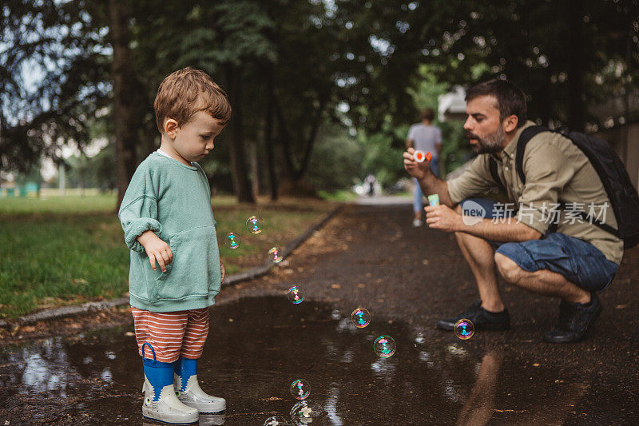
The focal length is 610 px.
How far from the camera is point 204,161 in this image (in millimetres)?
32844

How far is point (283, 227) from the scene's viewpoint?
1248 centimetres

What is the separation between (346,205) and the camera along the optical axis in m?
28.1

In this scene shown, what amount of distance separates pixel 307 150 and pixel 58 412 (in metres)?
25.8

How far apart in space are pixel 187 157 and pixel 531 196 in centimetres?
228

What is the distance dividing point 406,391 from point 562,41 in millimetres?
11296

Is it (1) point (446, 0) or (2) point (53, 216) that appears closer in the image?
(1) point (446, 0)

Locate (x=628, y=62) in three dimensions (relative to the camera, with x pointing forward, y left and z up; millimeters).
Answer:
(12977, -6601, 3211)

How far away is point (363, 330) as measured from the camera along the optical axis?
4777mm

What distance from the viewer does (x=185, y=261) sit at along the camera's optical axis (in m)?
2.88

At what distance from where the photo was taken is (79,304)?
529 cm

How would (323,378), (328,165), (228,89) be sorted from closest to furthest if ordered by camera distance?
(323,378) < (228,89) < (328,165)

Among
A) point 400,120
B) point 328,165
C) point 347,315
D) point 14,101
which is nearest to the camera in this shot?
point 347,315

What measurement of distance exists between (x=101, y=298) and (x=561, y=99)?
508 inches

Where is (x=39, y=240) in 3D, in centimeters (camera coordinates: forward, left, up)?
(813, 375, -36)

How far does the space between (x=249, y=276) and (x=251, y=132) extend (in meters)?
20.3

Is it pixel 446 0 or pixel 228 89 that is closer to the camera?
pixel 446 0

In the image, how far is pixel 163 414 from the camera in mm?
2889

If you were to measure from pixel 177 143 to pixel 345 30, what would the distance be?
17644mm

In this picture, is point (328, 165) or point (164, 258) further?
point (328, 165)

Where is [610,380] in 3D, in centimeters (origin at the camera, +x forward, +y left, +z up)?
(350, -168, -96)

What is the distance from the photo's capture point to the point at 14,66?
554 inches

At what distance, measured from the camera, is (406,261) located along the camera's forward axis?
8.62m
